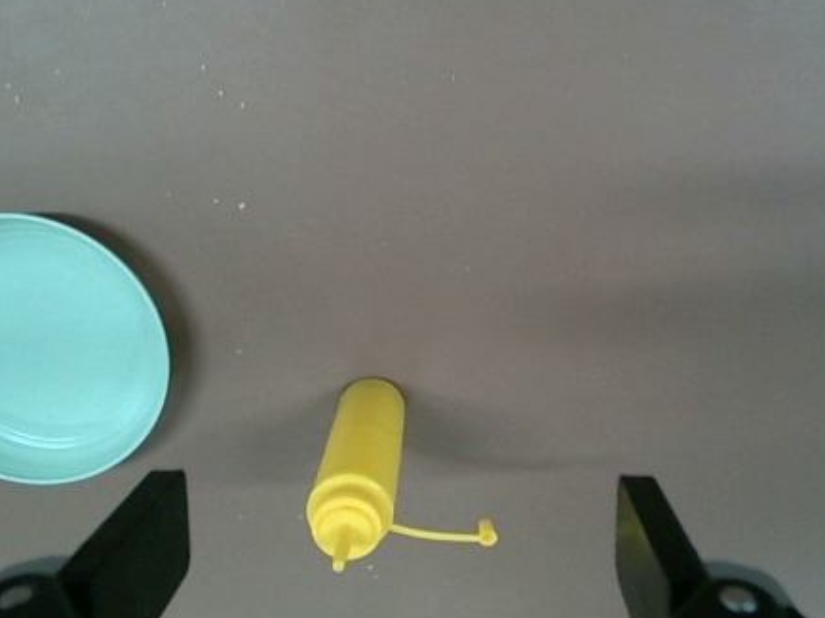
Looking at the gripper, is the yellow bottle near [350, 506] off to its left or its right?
Left
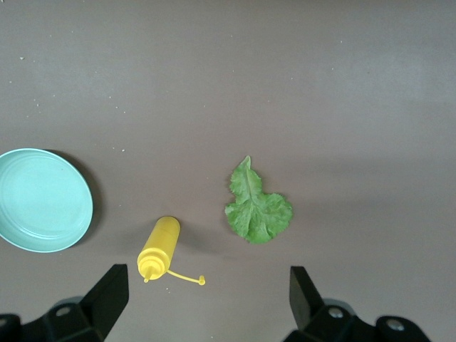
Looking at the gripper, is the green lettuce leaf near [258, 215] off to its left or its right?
Right
